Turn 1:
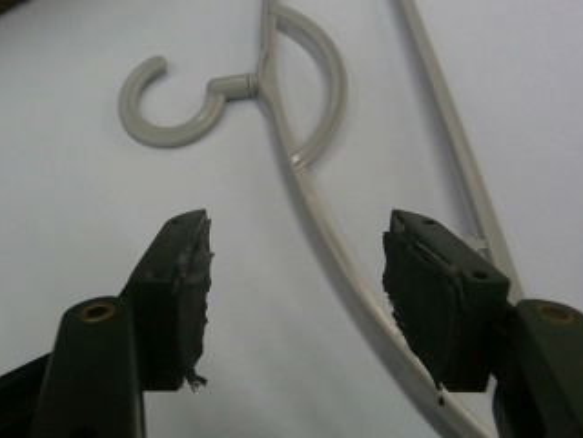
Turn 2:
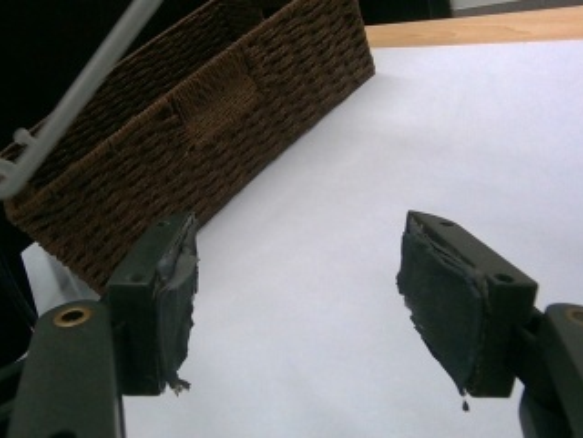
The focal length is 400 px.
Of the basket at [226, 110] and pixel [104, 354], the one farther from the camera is the basket at [226, 110].
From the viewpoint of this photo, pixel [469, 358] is 0.079 metres away.
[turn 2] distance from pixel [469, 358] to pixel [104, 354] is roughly 0.067 metres
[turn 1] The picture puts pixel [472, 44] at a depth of 0.256 metres.
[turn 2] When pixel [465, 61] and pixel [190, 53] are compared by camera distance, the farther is pixel [190, 53].
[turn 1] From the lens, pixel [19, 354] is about 0.184 metres away.
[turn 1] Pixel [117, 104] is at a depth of 0.234 metres.
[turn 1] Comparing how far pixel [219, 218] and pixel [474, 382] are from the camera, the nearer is pixel [474, 382].
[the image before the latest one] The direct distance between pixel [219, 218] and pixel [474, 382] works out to 0.155 metres.
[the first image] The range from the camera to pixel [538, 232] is 0.210 metres.
